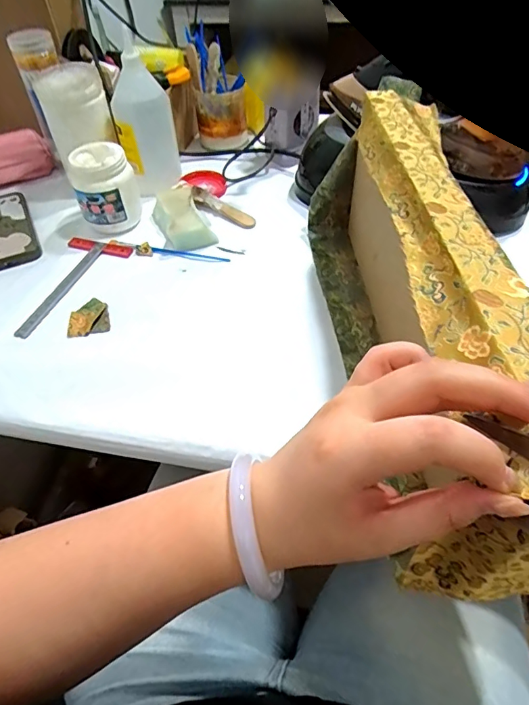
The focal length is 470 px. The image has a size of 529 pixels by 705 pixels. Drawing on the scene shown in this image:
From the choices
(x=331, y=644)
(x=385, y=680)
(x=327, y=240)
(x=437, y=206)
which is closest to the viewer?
(x=437, y=206)

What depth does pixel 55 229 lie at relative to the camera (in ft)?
2.103

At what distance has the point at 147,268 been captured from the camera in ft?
1.860

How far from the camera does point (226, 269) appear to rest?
0.563 m

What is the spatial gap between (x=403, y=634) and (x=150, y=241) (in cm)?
51.7

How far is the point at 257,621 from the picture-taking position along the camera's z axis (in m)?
0.473

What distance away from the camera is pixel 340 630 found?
44.0cm

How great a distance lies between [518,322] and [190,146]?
663mm

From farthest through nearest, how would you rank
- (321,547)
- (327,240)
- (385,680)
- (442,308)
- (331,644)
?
(327,240), (331,644), (385,680), (442,308), (321,547)

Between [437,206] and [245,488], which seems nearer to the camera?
[245,488]

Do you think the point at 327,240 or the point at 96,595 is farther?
the point at 327,240

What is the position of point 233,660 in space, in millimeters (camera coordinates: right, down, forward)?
(-28, 275, 417)

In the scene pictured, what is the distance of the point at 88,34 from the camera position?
699 millimetres

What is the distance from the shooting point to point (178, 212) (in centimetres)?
59.3

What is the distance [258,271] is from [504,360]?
0.350 meters

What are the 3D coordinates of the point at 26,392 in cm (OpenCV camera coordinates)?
(-23.1, 3.8, 45.2)

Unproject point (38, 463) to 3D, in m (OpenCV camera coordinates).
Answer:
(-0.453, 0.223, 0.935)

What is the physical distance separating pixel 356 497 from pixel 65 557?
0.570ft

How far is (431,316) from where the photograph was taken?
295 mm

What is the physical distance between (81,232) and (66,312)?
18.1 centimetres

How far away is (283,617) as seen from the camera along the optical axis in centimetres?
48.9

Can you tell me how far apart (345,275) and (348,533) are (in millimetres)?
374
